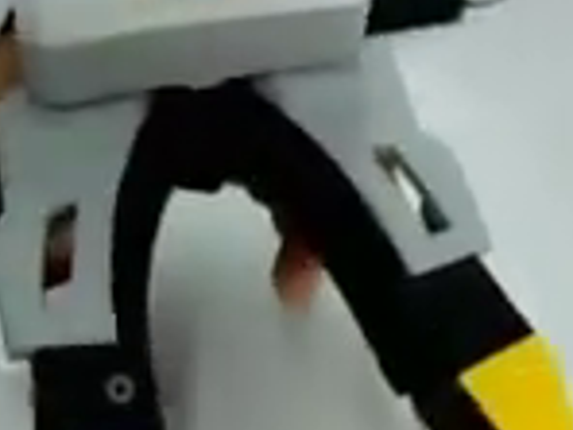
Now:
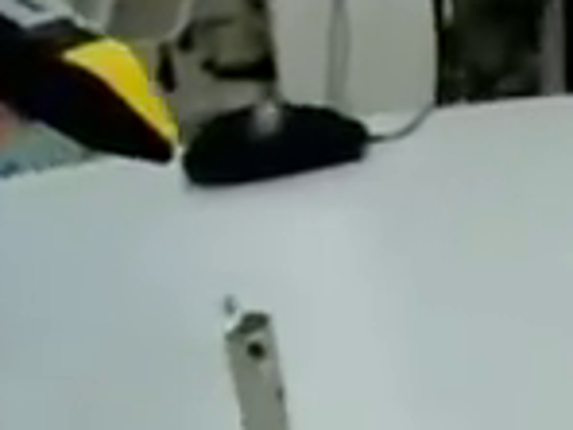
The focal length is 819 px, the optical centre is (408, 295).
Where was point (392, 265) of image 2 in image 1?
[509, 109]
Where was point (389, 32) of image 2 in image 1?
out of view
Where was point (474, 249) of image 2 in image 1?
out of view
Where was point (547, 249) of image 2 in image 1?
out of view
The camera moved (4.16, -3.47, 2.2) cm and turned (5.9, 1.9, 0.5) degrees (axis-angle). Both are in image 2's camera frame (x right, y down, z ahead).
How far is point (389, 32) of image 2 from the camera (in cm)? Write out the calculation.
In image 1: out of view, so can't triangulate
Depth by eye ~ 187.7 cm
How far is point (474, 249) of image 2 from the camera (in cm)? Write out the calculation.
In image 1: out of view, so can't triangulate
Depth by eye ~ 37.3 cm
